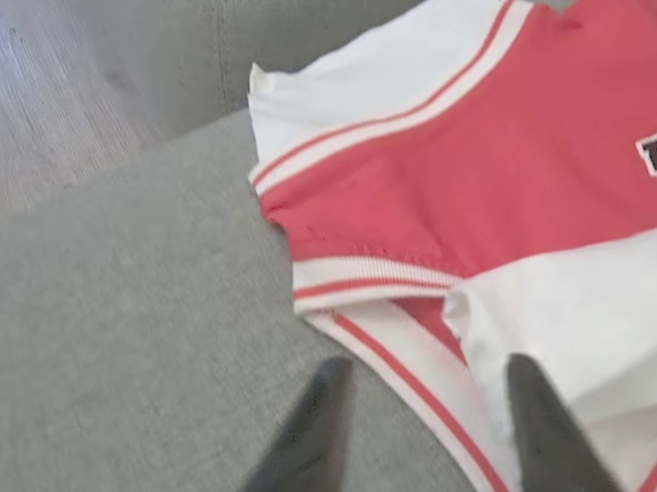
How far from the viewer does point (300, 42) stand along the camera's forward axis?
395mm

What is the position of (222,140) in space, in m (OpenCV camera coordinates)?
(-0.043, -0.044, 0.251)

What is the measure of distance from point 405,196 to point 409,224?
0.57 inches

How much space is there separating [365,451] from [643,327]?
9.0 centimetres

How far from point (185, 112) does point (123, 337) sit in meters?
0.263

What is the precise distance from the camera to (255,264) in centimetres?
20.9

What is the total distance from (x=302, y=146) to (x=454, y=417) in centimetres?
12.7

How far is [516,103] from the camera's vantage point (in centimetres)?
23.2

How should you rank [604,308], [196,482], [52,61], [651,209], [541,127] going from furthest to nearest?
[52,61] > [541,127] > [651,209] > [196,482] > [604,308]

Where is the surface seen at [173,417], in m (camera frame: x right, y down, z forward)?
(-0.050, 0.056, 0.180)

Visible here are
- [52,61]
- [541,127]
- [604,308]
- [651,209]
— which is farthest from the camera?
[52,61]

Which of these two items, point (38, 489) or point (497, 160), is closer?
point (38, 489)

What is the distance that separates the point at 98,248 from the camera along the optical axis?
227mm

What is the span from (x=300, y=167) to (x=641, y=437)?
0.158m

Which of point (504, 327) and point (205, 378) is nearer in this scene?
point (504, 327)

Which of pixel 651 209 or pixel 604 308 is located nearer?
pixel 604 308

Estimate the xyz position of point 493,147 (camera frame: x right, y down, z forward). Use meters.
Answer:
(0.067, -0.040, 0.220)

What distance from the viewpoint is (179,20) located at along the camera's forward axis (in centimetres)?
40.1

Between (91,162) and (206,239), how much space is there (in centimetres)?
62.4

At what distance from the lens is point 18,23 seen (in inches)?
37.74

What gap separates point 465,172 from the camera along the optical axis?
0.708 ft

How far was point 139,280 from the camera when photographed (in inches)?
8.45

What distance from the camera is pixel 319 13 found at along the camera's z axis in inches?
15.44
